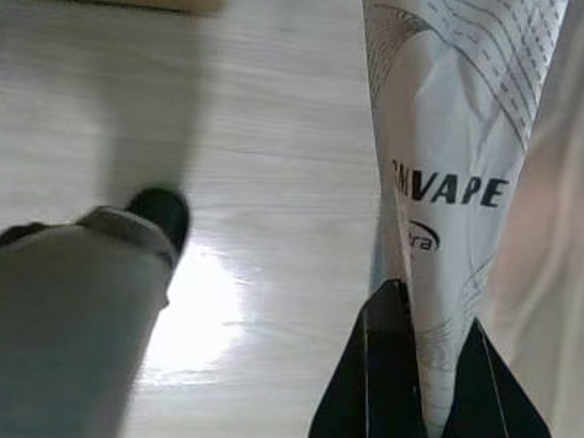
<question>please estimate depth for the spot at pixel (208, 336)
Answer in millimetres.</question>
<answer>648 millimetres</answer>
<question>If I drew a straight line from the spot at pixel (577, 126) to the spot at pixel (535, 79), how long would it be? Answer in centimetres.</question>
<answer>26.4 centimetres</answer>
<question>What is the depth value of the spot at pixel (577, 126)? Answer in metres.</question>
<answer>0.302 metres</answer>
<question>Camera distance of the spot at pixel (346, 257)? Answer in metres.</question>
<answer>0.642 metres</answer>
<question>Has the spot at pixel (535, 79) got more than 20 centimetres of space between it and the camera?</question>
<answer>nope</answer>
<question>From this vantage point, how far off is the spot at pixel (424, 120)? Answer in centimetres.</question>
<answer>6.5 centimetres</answer>
